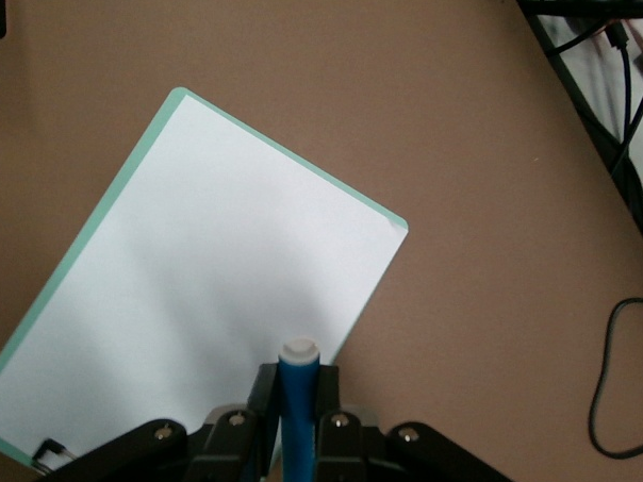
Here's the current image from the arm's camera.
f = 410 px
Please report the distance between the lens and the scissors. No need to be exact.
I'd need a view that shows the scissors, and this one doesn't.

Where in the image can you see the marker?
(300,396)

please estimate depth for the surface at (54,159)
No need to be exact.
About 328 millimetres

